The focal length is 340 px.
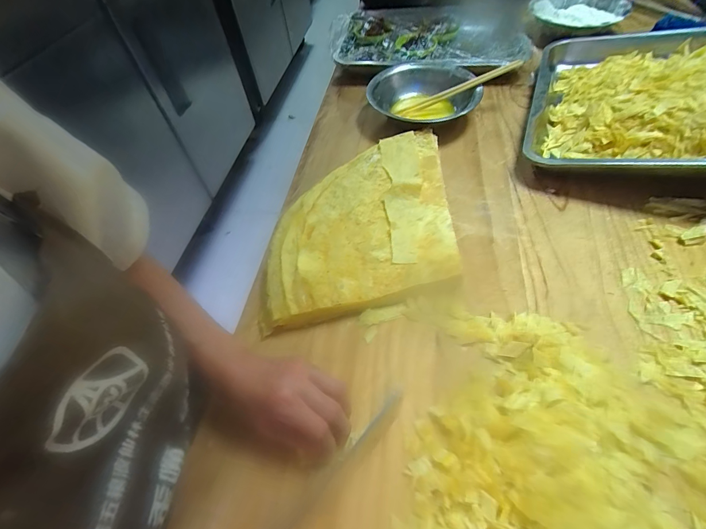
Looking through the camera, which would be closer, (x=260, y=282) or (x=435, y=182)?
(x=260, y=282)

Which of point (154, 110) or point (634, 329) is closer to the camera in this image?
point (634, 329)

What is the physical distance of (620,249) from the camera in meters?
0.432

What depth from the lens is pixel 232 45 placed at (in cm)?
156.4

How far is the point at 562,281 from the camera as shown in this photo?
1.356ft

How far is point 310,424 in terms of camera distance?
0.277 metres

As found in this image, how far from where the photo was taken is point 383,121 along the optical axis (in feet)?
2.074

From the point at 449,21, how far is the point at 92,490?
0.882 meters

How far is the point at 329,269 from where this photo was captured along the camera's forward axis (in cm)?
40.2

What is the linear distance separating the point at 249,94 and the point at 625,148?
1.672m

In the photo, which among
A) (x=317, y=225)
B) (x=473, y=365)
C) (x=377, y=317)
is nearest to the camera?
(x=473, y=365)

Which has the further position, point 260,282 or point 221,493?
point 260,282

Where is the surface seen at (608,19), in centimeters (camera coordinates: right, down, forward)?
(55.8, -53.7, 74.9)

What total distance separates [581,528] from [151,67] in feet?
4.908

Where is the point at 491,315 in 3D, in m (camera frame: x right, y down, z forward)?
(0.154, 0.057, 0.383)

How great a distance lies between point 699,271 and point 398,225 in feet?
1.183

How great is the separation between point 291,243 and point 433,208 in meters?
0.189

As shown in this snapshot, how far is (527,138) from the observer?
0.512 metres

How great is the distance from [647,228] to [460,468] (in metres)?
0.401

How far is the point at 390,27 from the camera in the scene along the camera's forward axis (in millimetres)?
793

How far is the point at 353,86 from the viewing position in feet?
2.219

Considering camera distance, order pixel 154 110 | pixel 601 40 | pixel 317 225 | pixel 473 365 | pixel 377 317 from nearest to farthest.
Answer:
pixel 473 365
pixel 377 317
pixel 317 225
pixel 601 40
pixel 154 110

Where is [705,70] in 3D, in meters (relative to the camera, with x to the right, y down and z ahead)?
(0.516, -0.285, 0.502)
